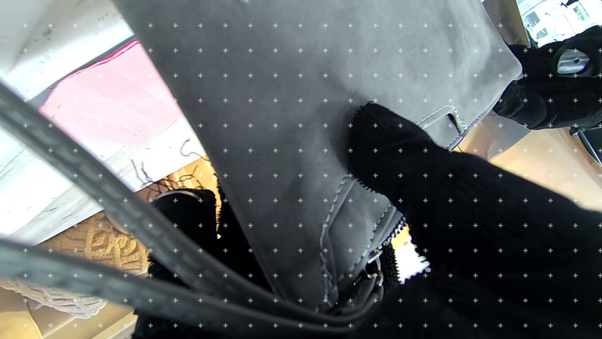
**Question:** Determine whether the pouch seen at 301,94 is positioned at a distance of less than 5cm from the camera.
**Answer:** nope

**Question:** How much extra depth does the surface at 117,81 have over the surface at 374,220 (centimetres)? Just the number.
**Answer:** 8.9

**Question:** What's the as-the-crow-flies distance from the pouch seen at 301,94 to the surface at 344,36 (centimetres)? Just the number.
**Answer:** 3.5

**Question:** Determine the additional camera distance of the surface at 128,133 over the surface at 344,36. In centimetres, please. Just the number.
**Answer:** 16.7

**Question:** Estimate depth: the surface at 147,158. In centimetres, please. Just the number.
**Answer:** 36.6

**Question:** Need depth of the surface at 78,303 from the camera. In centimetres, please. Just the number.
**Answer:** 41.6

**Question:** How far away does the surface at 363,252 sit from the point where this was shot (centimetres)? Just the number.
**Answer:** 9.9

